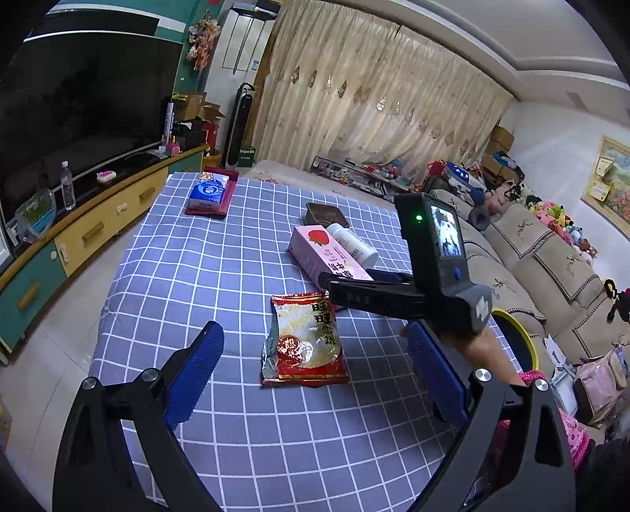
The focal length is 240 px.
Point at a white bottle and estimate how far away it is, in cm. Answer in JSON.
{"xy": [362, 253], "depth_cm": 32.5}
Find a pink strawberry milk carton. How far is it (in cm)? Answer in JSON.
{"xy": [318, 253], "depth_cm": 29.5}
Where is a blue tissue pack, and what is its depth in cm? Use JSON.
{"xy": [206, 196], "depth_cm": 34.0}
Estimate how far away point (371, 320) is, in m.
0.29
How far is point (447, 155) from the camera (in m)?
2.47
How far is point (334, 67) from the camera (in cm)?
205.1
